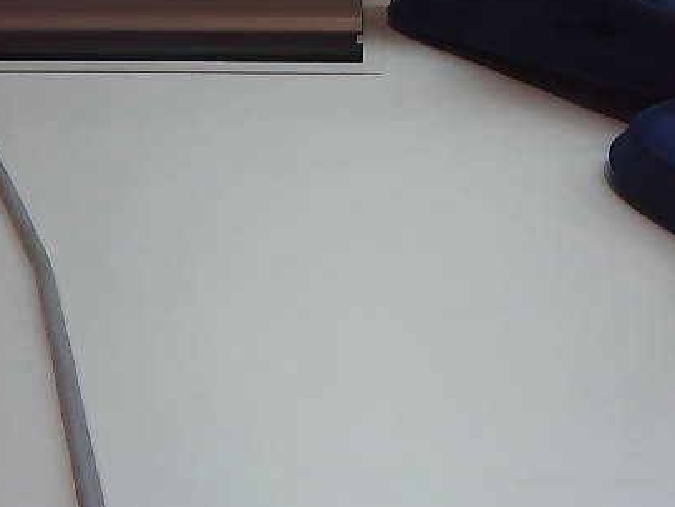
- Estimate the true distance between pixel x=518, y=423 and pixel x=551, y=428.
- 1.1 cm.
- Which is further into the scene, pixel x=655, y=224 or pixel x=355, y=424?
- Pixel x=655, y=224.
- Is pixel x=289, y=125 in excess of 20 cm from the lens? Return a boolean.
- True
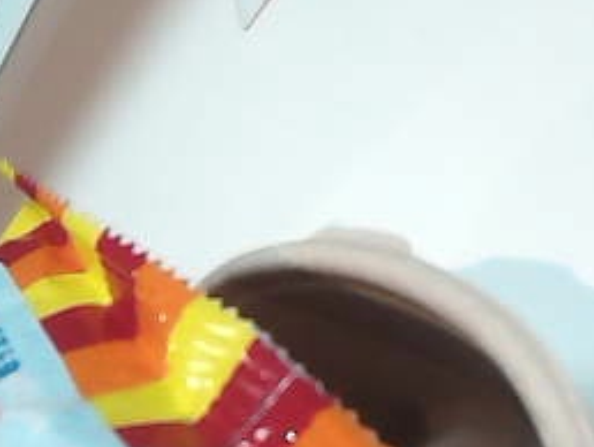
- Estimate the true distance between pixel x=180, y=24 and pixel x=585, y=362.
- 20.2 cm.
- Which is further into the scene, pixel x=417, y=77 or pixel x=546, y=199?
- Pixel x=417, y=77.
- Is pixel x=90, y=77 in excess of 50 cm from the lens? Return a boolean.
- False
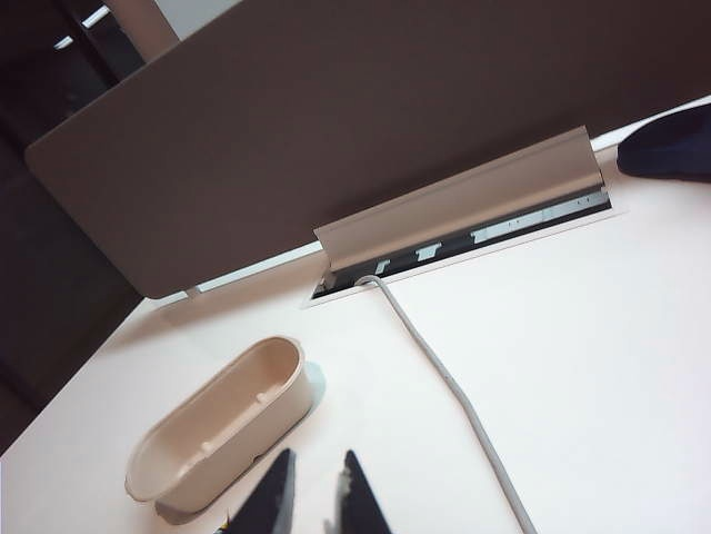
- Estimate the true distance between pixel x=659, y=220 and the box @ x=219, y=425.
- 46.0 cm.
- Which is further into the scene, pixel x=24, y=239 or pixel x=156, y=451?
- Pixel x=24, y=239.
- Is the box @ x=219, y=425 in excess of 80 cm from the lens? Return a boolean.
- False
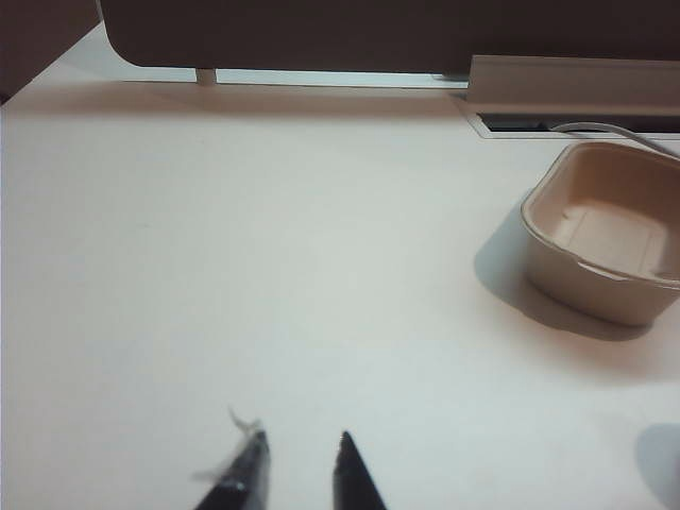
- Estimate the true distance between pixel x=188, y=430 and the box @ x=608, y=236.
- 32.6 cm.
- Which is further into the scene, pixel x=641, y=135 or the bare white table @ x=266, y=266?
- Pixel x=641, y=135.
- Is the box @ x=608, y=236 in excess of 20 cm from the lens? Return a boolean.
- True
